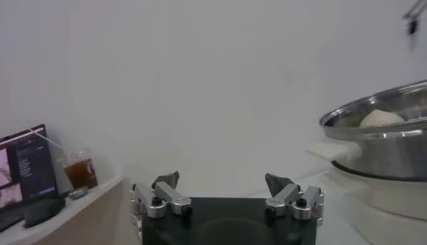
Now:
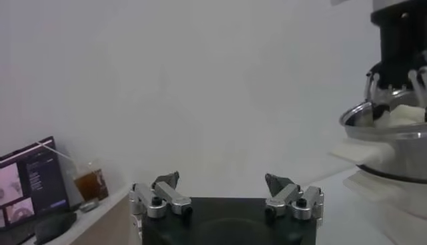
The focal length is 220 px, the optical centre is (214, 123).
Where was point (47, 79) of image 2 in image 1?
[41, 67]
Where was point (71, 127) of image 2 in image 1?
[63, 116]
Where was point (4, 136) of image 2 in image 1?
out of view
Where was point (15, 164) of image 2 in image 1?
[4, 150]
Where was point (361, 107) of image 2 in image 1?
[341, 111]
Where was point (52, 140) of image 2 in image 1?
[43, 128]
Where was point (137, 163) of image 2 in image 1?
[127, 154]
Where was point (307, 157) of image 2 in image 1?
[292, 155]
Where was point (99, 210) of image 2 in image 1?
[88, 197]
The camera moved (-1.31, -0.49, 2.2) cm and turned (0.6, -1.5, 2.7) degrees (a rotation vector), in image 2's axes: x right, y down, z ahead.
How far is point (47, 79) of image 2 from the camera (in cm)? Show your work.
Same point in image 1: (41, 67)
Lens distortion: small
Without the rotation = (41, 67) rotated by (-0.6, 1.5, -2.7) degrees = (48, 78)
Disparity in x = 48 - 47 = 1 px, too small to triangulate
Depth ≈ 70.9 cm
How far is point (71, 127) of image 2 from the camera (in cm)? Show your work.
Same point in image 1: (63, 116)
Lens distortion: small
Without the rotation = (63, 116) rotated by (-0.6, 1.5, -2.7) degrees = (71, 125)
Disparity in y = 125 - 127 = -2 px, too small to triangulate
Depth ≈ 71.9 cm
